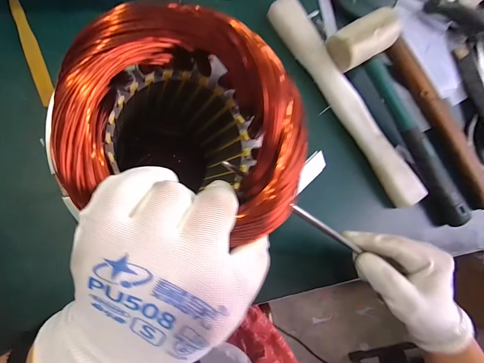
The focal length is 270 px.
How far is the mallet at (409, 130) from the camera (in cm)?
33.0
